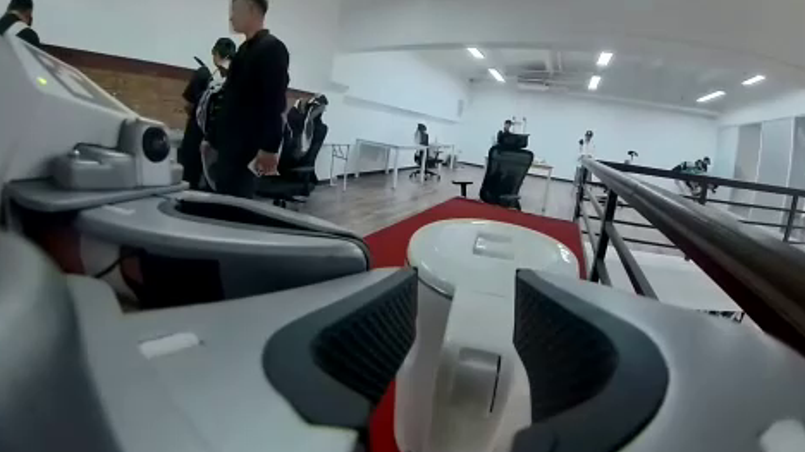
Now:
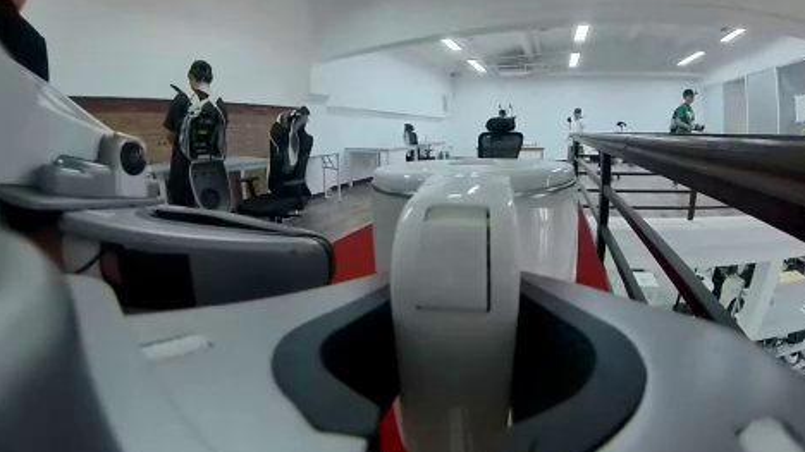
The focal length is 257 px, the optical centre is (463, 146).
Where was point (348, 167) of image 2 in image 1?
[356, 158]
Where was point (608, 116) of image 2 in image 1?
[620, 142]
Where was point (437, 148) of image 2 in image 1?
[446, 151]
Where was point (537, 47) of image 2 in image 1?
[559, 64]
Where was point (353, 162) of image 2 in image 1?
[362, 154]
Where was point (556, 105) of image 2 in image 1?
[570, 124]
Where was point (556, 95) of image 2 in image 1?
[571, 114]
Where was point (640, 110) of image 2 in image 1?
[653, 141]
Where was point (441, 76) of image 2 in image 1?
[460, 80]
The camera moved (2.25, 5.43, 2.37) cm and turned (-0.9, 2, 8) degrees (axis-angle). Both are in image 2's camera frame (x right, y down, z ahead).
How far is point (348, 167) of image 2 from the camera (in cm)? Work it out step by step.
Same point in image 1: (356, 158)
Lens distortion: small
With the camera's turn undone = (356, 158) rotated by (0.9, -2, -8) degrees = (348, 170)
Disparity in y = 170 - 167 = 3 px, too small to triangulate
Depth by eye ≈ 409.0 cm
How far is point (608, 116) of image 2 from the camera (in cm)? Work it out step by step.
Same point in image 1: (620, 142)
Lens distortion: too large to triangulate
Depth by eye ≈ 499.8 cm
